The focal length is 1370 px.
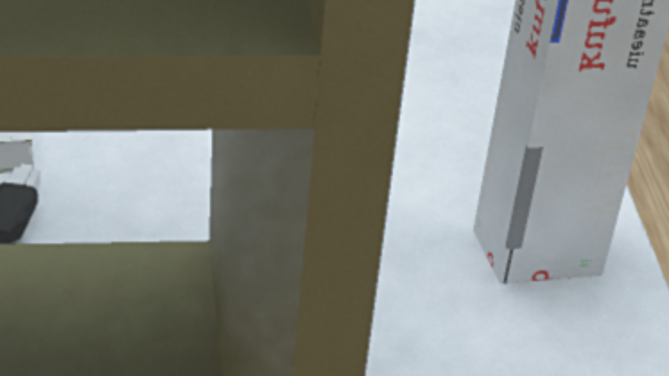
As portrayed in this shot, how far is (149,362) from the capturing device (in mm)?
504

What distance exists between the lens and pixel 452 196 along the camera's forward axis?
0.632 metres

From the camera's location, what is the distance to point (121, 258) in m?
0.552

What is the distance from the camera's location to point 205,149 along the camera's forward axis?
25.46 inches

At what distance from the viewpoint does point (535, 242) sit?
0.573 meters

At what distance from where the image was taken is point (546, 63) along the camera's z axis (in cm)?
51.9

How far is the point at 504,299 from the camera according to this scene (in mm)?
575

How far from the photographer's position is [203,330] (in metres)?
0.521

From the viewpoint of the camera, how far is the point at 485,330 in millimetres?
559
